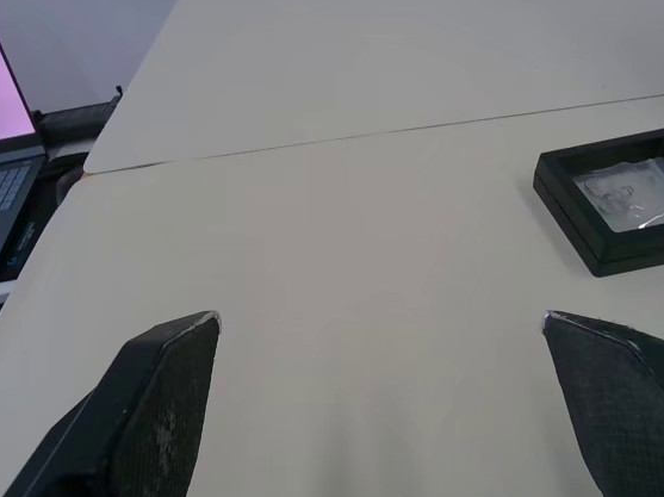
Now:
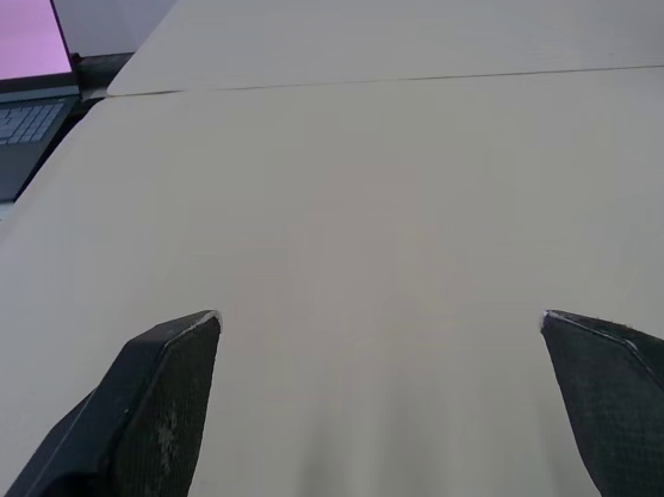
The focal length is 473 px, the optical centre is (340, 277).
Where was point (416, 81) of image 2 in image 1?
[410, 131]
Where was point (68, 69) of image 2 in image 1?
[31, 130]
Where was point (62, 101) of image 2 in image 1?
[28, 164]
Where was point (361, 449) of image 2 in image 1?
out of view
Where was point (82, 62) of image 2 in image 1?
[45, 119]
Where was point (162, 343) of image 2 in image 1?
on the gripper
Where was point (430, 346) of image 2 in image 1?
[490, 450]
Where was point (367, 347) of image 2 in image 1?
[421, 458]
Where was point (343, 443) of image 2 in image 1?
out of view
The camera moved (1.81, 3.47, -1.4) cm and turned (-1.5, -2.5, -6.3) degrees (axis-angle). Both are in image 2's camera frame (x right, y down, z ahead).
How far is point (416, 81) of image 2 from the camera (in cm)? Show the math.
Match in image 1: (410, 131)
Lens distortion: small
Corrected for the turn = (410, 131) rotated by (1.5, 2.5, 6.3) degrees = (448, 126)
Parallax in y = 126 - 81 = 45 px
Pixels from centre = 126 - 277 = -151 px
Depth = (focal length × move down - pixels from centre × move ahead) / parallax = (473 × 3.47 - (-151) × (-1.4)) / 45 = (1641.31 - 211.4) / 45 = 1429.91 / 45 = 31.8 cm
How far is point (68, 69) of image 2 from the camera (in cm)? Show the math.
Match in image 1: (31, 130)
Lens distortion: small
Corrected for the turn = (31, 130) rotated by (1.5, 2.5, 6.3) degrees = (75, 89)
Parallax in y = 89 - 69 = 20 px
Pixels from centre = 89 - 277 = -188 px
Depth = (focal length × move down - pixels from centre × move ahead) / parallax = (473 × 3.47 - (-188) × (-1.4)) / 20 = (1641.31 - 263.2) / 20 = 1378.11 / 20 = 68.9 cm
